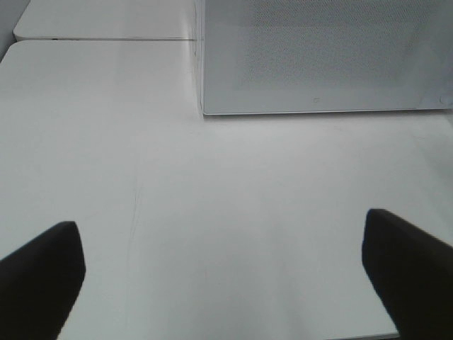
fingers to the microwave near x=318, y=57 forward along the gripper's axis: 0.40 meters.
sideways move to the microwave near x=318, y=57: 0.14 meters right.
